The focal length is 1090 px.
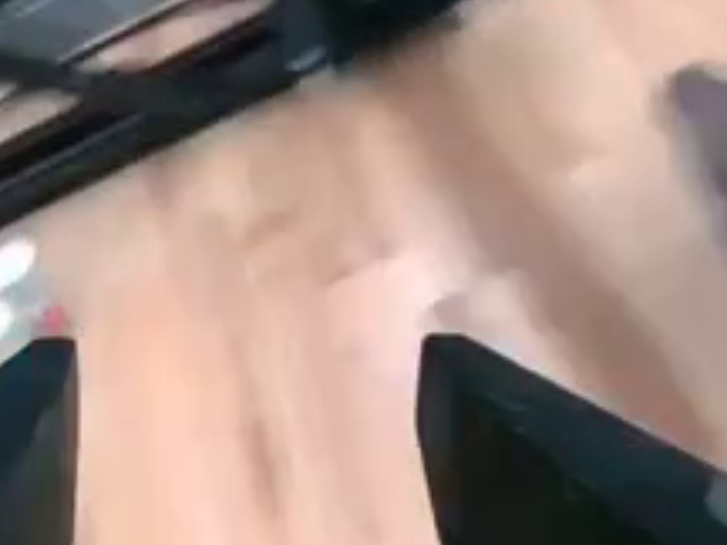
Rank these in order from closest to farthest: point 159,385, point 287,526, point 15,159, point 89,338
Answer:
point 287,526 < point 159,385 < point 89,338 < point 15,159

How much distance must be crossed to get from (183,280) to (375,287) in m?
0.123

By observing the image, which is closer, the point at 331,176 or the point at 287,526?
the point at 287,526

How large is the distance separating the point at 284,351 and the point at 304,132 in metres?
0.169

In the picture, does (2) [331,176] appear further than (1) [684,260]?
Yes

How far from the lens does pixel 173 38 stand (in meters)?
0.804

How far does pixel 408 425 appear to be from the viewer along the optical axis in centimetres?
51.2

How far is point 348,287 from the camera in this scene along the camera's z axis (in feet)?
1.902

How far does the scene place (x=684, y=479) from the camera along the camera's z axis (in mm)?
79

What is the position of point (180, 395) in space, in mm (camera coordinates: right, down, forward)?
(-98, 65, 573)

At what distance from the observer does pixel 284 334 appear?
0.574 metres

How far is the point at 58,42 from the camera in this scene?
86.7 centimetres

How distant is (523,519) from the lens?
8.6 centimetres

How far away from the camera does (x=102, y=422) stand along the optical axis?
0.581m

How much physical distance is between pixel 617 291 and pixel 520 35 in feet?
0.680

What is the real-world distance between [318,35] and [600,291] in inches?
10.42

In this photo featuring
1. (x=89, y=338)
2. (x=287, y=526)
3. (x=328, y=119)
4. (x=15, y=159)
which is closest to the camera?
(x=287, y=526)

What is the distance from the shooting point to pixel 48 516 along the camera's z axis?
0.087 metres

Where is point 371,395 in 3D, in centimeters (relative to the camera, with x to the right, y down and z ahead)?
(0.1, 5.7, 52.9)

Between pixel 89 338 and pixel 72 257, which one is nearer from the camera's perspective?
pixel 89 338

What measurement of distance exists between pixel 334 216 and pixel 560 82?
0.144 m

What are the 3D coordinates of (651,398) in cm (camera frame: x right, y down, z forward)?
(11.4, 5.1, 48.0)

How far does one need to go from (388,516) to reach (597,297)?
0.137m
